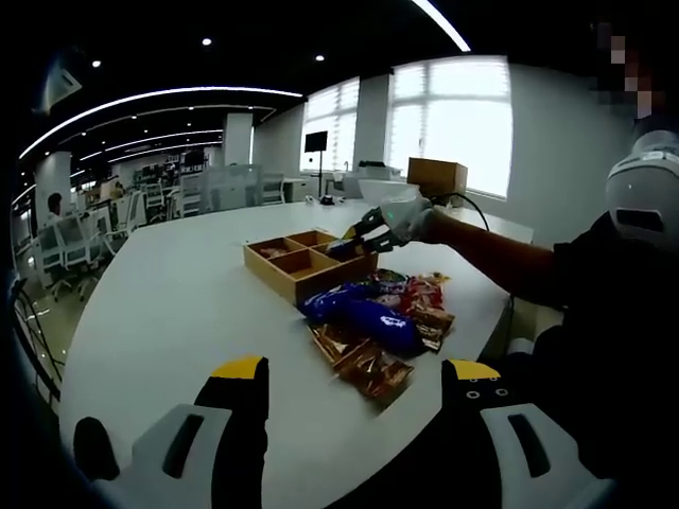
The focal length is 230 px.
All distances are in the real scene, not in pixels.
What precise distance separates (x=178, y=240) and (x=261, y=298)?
19.59 inches

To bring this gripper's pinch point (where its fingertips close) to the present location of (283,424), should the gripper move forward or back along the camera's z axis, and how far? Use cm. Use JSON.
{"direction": "forward", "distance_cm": 2.8}

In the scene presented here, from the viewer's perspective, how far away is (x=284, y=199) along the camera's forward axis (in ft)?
11.284

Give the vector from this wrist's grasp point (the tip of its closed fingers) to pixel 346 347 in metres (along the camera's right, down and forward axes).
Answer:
(-0.004, 0.051, 0.114)

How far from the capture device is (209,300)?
0.312m

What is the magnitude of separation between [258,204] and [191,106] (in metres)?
4.372

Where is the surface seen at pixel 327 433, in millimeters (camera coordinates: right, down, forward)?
(-22, 155, 150)

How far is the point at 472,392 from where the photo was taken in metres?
0.067

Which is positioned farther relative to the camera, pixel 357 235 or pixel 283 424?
pixel 357 235

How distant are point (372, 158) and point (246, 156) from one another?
3.567 metres

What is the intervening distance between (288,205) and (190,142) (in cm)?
626.2

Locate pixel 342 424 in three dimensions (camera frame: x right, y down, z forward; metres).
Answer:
(-0.009, 0.152, 0.160)

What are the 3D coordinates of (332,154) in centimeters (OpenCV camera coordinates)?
(-34.9, -185.9, 370.6)

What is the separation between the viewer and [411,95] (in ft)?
7.681

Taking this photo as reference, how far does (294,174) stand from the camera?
15.053 feet

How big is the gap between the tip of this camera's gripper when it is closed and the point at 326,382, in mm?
118

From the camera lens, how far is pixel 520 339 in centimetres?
37.2

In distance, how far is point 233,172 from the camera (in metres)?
1.218

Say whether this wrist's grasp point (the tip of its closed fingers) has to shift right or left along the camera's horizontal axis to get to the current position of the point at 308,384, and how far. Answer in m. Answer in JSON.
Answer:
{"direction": "left", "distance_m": 0.043}

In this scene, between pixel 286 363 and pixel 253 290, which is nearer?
pixel 286 363

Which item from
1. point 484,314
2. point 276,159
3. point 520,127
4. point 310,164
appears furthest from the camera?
point 276,159

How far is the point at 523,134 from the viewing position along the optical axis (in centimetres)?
147.3

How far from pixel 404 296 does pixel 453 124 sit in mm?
2618

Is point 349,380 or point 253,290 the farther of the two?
point 253,290

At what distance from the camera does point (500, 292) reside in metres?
0.402

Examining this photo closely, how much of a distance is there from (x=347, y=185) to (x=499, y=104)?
1.977 metres

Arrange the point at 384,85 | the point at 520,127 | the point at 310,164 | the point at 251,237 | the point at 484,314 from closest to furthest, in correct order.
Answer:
the point at 484,314 < the point at 251,237 < the point at 520,127 < the point at 384,85 < the point at 310,164
